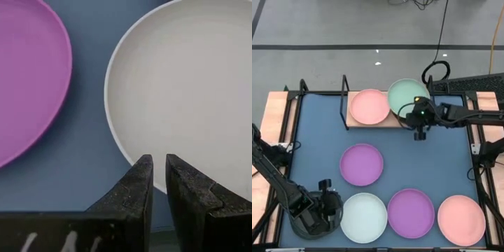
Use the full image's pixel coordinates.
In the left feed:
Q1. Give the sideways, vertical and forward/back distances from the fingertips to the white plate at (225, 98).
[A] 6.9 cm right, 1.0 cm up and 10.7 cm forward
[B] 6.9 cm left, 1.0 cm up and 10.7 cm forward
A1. [A] 6.9 cm right, 1.0 cm up and 10.7 cm forward

